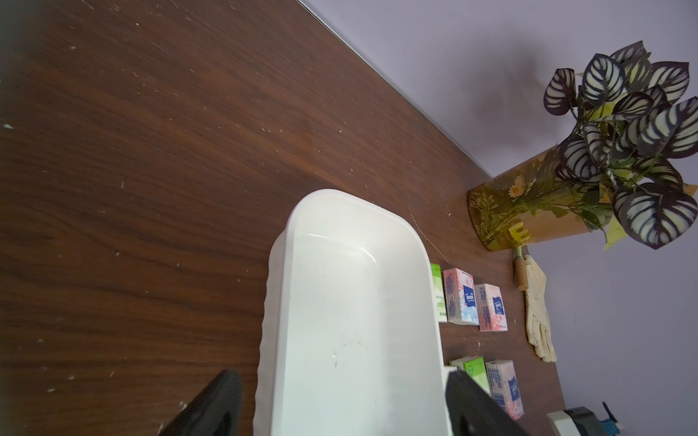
the camera and the spot at (x=105, y=200) less than 0.07 m apart? no
Can you tell how far the spot at (x=109, y=250) is from the camera? around 0.154 m
Give the depth of the spot at (x=148, y=99) relative to the camera. around 0.191 m
0.61 m: is the spot at (x=318, y=266) farther than that from the camera? no
How much distance separates the camera from the spot at (x=394, y=181)? around 0.374 m
Give the 3D distance separating the spot at (x=318, y=266) and the spot at (x=105, y=200). around 0.163 m
